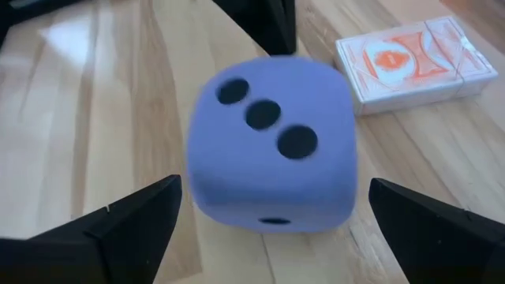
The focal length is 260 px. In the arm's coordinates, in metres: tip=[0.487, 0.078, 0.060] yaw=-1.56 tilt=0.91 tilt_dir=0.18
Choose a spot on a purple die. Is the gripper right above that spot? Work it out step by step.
Purple die: pixel (272, 143)
Spot straight below the gripper: (277, 186)
Gap right in the image ≈ 0.000 m
Gap up in the image ≈ 0.016 m
Image right, in the arm's axes = (cos(yaw), sin(yaw)) = (cos(-1.56), sin(-1.56)) = (0.011, -1.000)
Image up, in the arm's axes = (-sin(yaw), cos(yaw)) = (1.000, 0.011)
Move = gap right × image right + gap up × image up = 0.000 × (0.011, -1.000) + 0.016 × (1.000, 0.011) = (0.016, 0.000) m
New position = tip + move = (0.487, 0.078) + (0.016, 0.000) = (0.503, 0.078) m
Distance to move = √(0.016² + 0.000²) = 0.016 m
Lined up (within 0.02 m)? 0.016 < 0.02, so yes
